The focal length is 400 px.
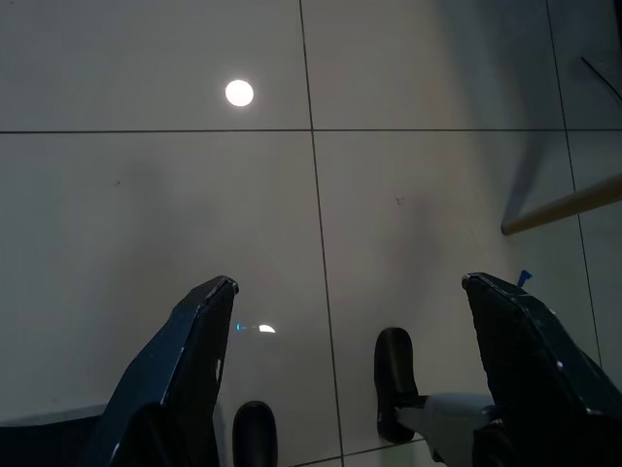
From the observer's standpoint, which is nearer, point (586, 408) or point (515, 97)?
point (586, 408)

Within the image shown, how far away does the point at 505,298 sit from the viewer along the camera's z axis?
8.9 centimetres

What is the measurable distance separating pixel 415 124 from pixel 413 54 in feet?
0.496

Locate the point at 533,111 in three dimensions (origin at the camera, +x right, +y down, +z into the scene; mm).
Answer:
(488, -272, 879)

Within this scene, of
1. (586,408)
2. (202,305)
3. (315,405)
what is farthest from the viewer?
(315,405)

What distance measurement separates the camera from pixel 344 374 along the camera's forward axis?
697 millimetres

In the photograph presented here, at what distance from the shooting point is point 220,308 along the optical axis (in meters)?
0.097

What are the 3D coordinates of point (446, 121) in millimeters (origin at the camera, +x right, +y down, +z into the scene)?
(280, -237, 837)

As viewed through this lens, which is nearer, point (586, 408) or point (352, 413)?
point (586, 408)

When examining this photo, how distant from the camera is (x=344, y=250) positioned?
72.6 centimetres

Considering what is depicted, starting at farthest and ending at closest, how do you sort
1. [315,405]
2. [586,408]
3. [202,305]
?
[315,405], [202,305], [586,408]

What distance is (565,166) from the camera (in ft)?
2.883

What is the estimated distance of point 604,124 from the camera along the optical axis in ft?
3.007

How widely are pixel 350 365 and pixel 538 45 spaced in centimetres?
82.2

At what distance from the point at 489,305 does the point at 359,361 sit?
65.3 centimetres

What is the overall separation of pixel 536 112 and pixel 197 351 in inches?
39.34

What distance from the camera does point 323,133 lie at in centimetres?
75.1

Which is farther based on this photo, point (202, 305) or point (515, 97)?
point (515, 97)

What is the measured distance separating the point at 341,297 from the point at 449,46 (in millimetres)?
591

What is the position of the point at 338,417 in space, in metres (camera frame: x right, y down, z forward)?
(0.043, 0.327, 0.701)

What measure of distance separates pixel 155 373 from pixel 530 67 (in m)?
1.042

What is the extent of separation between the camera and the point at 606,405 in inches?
2.62

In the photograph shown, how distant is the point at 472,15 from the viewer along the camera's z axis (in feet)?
2.848
